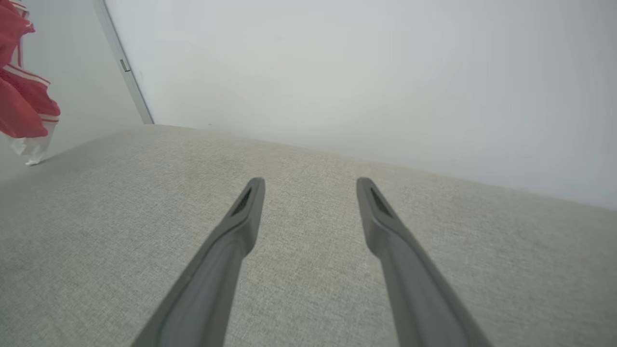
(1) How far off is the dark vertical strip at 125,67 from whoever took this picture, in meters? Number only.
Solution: 0.711
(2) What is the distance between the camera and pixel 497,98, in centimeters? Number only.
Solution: 37.7
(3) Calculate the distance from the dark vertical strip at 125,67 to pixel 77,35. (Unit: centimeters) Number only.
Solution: 13.5
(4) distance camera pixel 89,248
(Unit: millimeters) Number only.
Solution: 223
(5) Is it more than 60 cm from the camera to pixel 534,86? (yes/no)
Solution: No.
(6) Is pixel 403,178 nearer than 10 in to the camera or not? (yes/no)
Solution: No.
